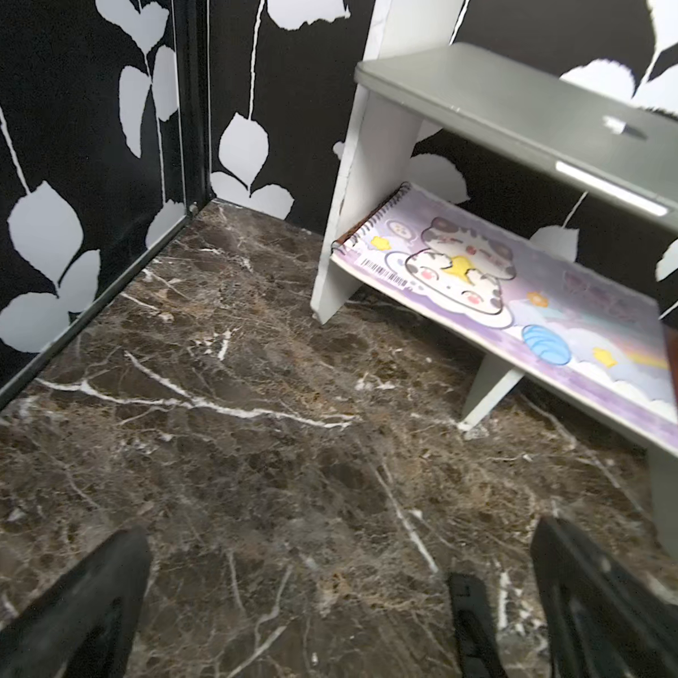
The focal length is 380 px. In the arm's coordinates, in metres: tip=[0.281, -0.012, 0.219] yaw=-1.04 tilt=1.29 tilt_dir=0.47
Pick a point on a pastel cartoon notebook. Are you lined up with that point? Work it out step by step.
Pastel cartoon notebook: pixel (571, 326)
Going straight down, the gripper lands at: (257, 670)
Gap right in the image ≈ 0.225 m
Gap up in the image ≈ 0.200 m
Image right, in the arm's axes = (cos(yaw), sin(yaw)) = (cos(-1.04), sin(-1.04)) = (0.506, -0.862)
Image up, in the arm's axes = (-sin(yaw), cos(yaw)) = (0.862, 0.506)
Move = gap right × image right + gap up × image up = 0.225 × (0.506, -0.862) + 0.200 × (0.862, 0.506) = (0.286, -0.093) m
Goal = tip + move = (0.281, -0.012) + (0.286, -0.093) = (0.567, -0.105) m
Distance to move = √(0.286² + (-0.093)²) = 0.301 m
Lined up (within 0.02 m)? 0.301 ≥ 0.02, so no
